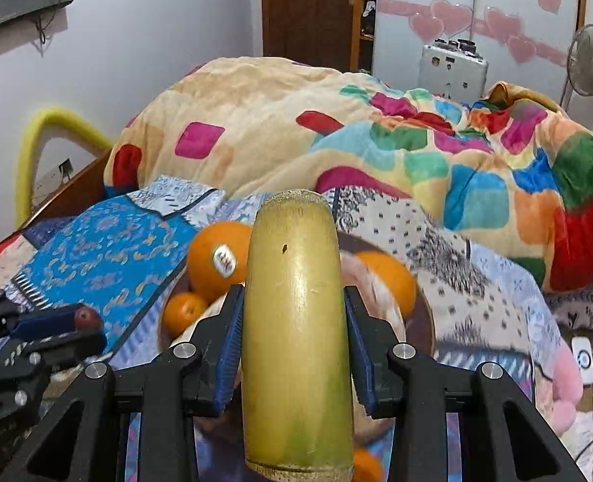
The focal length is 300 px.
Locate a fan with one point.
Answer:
(591,60)

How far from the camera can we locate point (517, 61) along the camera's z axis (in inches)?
47.62

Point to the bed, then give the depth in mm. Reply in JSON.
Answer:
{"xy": [115, 259], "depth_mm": 262}

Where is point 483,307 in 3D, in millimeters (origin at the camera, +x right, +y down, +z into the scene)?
(158, 58, 214)

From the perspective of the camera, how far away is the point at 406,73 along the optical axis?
157.2cm

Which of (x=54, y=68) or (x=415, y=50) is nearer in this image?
(x=54, y=68)

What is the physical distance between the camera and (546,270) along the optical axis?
34.6cm

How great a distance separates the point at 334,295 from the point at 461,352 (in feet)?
0.53

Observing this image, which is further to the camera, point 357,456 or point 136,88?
point 136,88

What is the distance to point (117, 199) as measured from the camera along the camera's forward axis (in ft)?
1.28

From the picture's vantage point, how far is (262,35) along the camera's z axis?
86.33 inches

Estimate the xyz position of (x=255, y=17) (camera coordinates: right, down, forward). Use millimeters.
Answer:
(-358, -1956, 2086)

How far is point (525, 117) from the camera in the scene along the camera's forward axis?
0.54 meters

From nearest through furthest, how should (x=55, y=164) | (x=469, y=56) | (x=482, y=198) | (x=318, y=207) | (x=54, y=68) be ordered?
1. (x=318, y=207)
2. (x=482, y=198)
3. (x=54, y=68)
4. (x=55, y=164)
5. (x=469, y=56)

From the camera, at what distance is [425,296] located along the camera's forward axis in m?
0.23

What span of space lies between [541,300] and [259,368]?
45.7cm

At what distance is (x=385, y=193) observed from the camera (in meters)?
0.38

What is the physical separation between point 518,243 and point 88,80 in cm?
156.7

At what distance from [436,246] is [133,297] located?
0.975 ft
